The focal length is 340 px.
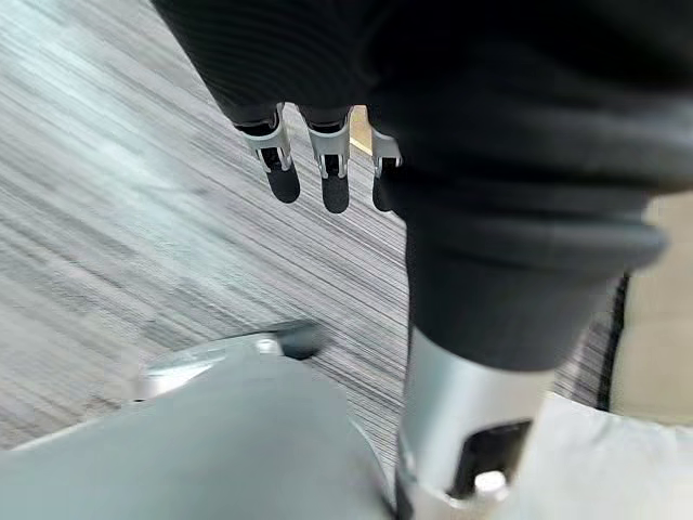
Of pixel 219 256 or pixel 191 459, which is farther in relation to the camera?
pixel 219 256

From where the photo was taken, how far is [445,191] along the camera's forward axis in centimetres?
5.6

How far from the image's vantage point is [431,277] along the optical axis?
2.50 inches

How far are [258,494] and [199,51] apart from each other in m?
0.12

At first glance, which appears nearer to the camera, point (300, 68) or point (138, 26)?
point (300, 68)

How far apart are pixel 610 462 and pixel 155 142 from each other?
2.924ft

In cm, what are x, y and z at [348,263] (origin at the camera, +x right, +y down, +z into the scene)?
(-1.2, -3.1, 66.5)

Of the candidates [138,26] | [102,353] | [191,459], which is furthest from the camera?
[138,26]

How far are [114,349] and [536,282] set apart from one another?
642mm

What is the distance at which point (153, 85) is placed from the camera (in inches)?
26.09

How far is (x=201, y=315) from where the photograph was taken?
576 mm

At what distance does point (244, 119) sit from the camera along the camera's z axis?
0.12 metres

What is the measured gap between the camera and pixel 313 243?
65.9 centimetres

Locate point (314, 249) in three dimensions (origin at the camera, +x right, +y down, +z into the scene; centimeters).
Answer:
(-7.6, -5.8, 65.6)

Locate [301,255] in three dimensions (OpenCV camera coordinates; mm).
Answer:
(-100, -47, 646)

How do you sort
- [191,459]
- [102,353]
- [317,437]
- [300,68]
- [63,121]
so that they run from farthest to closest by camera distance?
[63,121], [102,353], [317,437], [191,459], [300,68]

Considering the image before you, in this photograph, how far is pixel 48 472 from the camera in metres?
0.10

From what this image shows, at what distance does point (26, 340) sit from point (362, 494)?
63.9 cm

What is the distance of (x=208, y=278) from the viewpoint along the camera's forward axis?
0.59 meters

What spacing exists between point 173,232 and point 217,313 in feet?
0.54

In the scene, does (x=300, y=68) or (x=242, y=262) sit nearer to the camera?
(x=300, y=68)

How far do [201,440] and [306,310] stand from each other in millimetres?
494

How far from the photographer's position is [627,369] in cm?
71.2
